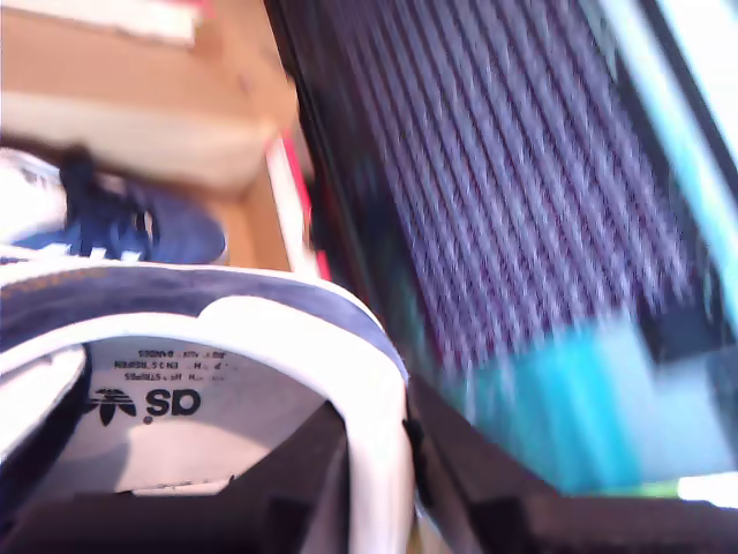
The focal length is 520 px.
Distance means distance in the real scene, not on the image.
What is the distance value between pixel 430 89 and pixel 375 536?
1.227 ft

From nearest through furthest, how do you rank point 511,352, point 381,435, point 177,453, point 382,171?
point 381,435
point 177,453
point 511,352
point 382,171

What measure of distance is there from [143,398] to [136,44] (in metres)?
0.507

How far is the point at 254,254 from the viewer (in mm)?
536

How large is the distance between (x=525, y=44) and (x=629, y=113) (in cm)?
8.8

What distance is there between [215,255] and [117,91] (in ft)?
0.493

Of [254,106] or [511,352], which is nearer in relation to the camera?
[511,352]

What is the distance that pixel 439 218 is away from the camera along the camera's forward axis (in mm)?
410

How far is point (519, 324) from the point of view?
367mm

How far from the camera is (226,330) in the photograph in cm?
10.0

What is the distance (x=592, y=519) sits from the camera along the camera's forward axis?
0.177 ft

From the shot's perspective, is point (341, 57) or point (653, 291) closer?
point (653, 291)

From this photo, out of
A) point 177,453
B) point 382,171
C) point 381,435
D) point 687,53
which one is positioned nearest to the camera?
point 381,435

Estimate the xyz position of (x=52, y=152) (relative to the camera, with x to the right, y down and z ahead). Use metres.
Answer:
(-0.240, -0.092, 0.391)

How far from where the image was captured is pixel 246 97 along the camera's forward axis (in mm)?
508

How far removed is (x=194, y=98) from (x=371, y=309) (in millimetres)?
242

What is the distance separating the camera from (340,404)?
0.098 m

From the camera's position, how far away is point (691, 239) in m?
0.293

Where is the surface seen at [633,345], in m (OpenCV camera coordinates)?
(0.154, 0.041, 0.315)

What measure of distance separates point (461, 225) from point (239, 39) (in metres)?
0.340

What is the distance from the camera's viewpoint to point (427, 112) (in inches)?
16.30

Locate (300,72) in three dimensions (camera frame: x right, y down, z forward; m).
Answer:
(-0.074, -0.201, 0.516)

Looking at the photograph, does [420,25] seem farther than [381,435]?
Yes
